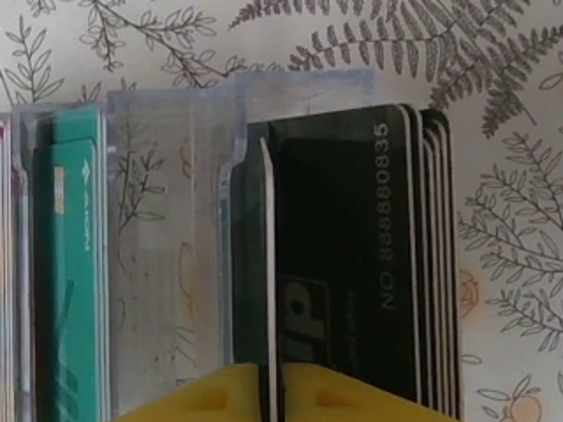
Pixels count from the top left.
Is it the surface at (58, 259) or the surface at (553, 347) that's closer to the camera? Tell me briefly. The surface at (58, 259).
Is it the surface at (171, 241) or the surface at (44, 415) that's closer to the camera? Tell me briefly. The surface at (171, 241).
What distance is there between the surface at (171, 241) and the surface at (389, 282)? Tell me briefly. The distance is about 5.5 cm.
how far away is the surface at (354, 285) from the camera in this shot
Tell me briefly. Approximately 10.0 cm.
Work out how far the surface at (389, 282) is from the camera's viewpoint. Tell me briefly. Maybe 9.5 cm.
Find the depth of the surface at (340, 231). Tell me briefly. About 10.2 cm.
